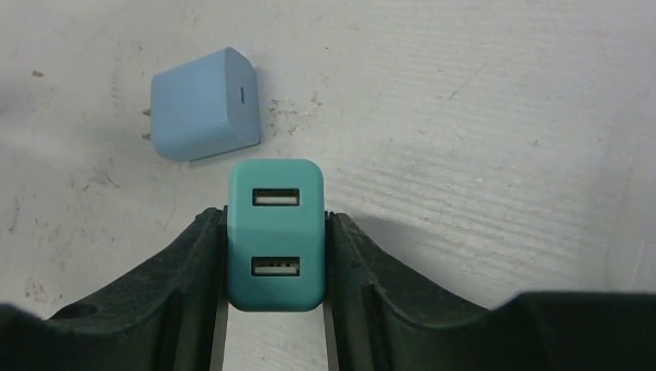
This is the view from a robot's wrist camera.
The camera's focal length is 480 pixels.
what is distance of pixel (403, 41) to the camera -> Approximately 19.8 centimeters.
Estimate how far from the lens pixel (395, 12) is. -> Roughly 20.2 centimeters.
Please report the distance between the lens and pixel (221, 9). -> Its depth is about 24.1 centimeters.
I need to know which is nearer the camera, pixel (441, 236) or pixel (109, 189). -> That would be pixel (441, 236).
